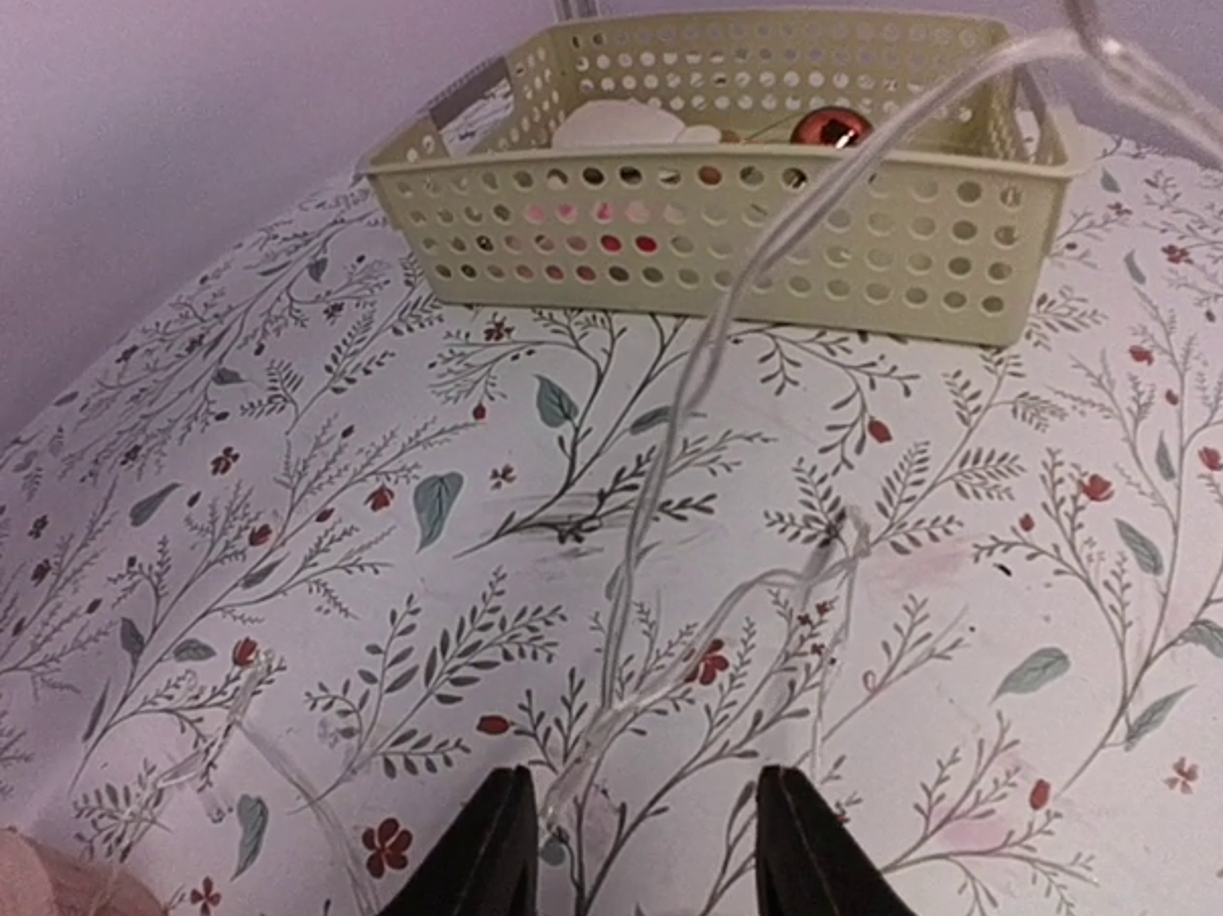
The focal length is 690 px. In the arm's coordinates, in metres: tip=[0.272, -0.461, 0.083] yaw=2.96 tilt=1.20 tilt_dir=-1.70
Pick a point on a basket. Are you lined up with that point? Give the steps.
Basket: at (931, 252)
Going straight down, the gripper lands at: (691, 867)
Gap right in the image: about 0.098 m
Gap up in the image: about 0.177 m
Image right, in the arm's axes = (cos(yaw), sin(yaw)) = (cos(2.96), sin(2.96)) = (-0.984, 0.181)
Image up, in the arm's axes = (-sin(yaw), cos(yaw)) = (-0.181, -0.984)
Move = gap right * image right + gap up * image up = 0.098 * (-0.984, 0.181) + 0.177 * (-0.181, -0.984) = (-0.128, -0.156) m
Goal = tip + move = (0.272, -0.461) + (-0.128, -0.156) = (0.144, -0.617) m
Distance to move = sqrt((-0.128)^2 + (-0.156)^2) = 0.202 m
Lined up (within 0.02 m)? 0.202 >= 0.02, so no
